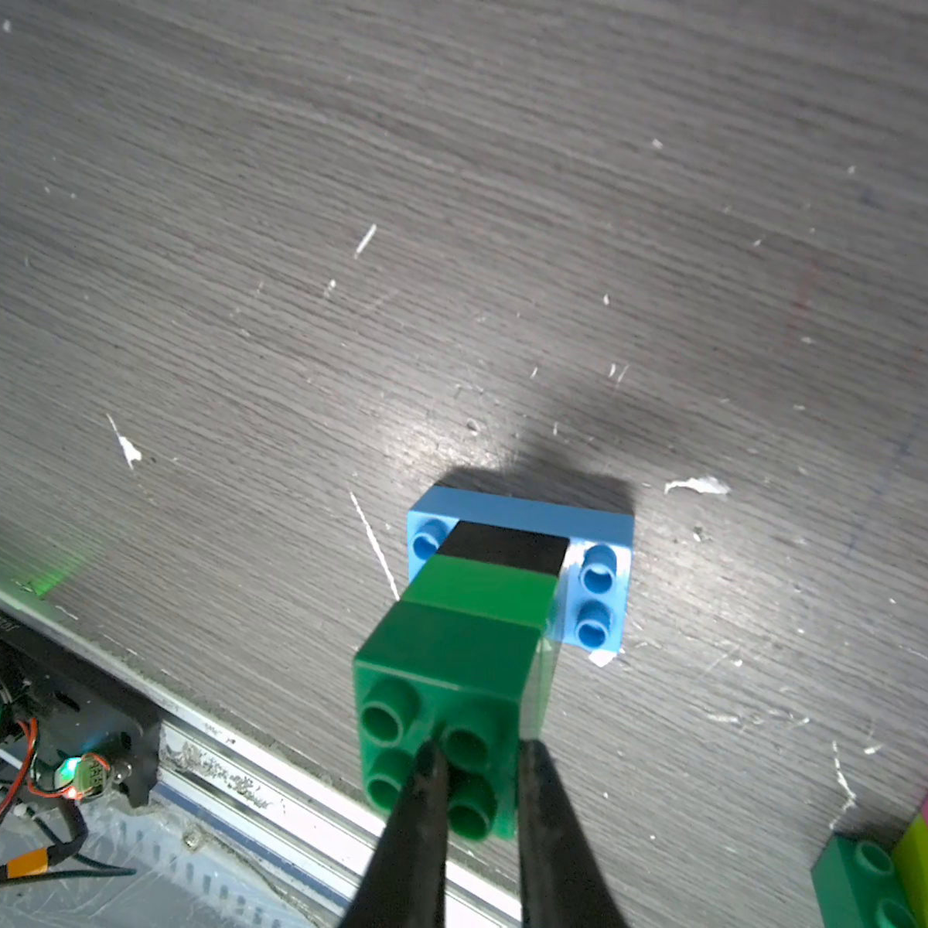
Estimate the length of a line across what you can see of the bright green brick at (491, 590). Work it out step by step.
Physical span ≈ 3.1 cm
Edge pixels: (417, 574), (553, 604)
Span in pixels = sqrt((553 - 417)^2 + (604 - 574)^2) = 139 px
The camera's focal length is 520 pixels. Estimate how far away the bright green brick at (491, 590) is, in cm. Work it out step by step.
Distance = focal length * physical span / span in pixels = 520 * 3.1 / 139 = 11.6 cm
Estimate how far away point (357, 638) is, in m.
0.20
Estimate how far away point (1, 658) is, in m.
0.25
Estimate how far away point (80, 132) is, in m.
0.16
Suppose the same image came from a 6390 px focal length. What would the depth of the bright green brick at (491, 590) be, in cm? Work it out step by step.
Distance = focal length * physical span / span in pixels = 6390 * 3.1 / 139 = 142.5 cm
